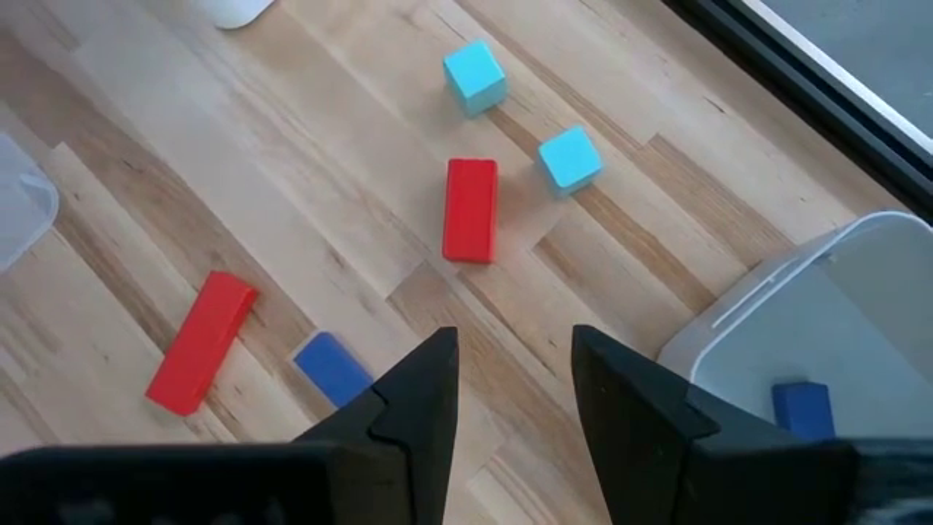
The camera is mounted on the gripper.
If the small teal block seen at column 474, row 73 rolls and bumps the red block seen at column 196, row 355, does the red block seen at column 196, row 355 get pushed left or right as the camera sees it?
left
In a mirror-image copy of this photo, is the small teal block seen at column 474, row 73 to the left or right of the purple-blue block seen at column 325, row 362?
left
